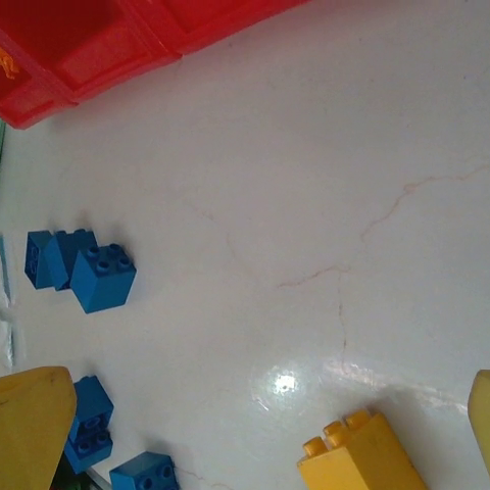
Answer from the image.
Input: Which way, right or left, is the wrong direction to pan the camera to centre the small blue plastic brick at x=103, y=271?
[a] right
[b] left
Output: [a]
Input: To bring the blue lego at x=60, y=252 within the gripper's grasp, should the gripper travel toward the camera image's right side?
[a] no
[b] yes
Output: [a]
